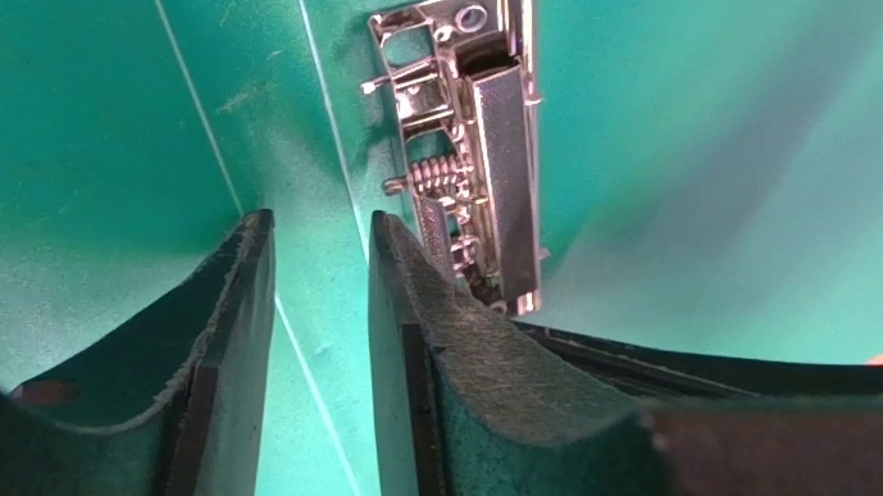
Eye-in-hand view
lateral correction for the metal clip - Right
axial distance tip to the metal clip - 2 centimetres
